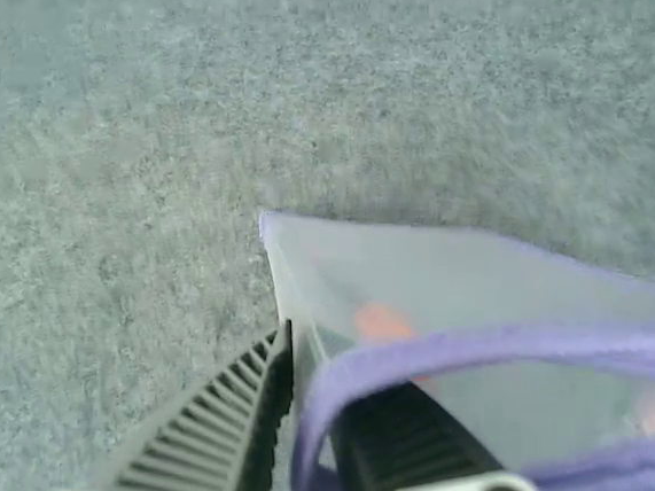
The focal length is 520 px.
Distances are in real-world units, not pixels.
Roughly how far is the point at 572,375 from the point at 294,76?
24.3 centimetres

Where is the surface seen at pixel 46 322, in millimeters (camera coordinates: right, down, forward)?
(-155, 43, 289)

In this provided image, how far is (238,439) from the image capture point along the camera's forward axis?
90 mm

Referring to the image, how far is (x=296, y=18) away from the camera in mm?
357

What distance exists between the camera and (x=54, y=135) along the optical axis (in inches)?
12.85

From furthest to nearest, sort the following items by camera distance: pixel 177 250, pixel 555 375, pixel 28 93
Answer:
pixel 28 93 → pixel 177 250 → pixel 555 375

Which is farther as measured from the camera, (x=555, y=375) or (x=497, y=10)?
(x=497, y=10)

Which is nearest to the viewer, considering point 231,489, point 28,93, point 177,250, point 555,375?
point 231,489

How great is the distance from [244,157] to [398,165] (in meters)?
0.096

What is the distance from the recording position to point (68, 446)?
26.9cm

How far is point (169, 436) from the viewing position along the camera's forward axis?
0.091 m

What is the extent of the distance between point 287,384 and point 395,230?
0.607 feet

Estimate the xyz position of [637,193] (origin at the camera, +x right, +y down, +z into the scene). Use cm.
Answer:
(19.0, -3.2, 31.6)

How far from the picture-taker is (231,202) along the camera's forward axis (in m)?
0.313

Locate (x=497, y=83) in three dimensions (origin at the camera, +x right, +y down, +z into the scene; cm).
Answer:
(11.2, -10.7, 34.1)

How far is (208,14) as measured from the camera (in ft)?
1.172

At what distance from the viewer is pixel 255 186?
0.317 meters

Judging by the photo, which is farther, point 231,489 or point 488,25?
point 488,25

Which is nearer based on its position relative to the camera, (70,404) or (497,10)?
(70,404)

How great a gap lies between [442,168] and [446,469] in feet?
0.846

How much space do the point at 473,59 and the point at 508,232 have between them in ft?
0.405

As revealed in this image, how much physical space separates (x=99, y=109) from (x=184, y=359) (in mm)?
170

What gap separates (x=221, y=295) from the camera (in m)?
0.294
